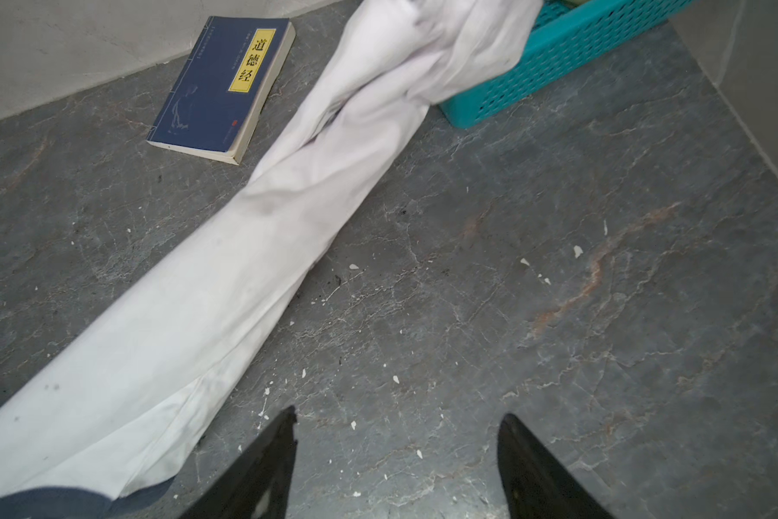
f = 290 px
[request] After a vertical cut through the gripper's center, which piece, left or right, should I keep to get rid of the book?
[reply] right
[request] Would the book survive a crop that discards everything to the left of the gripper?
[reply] no
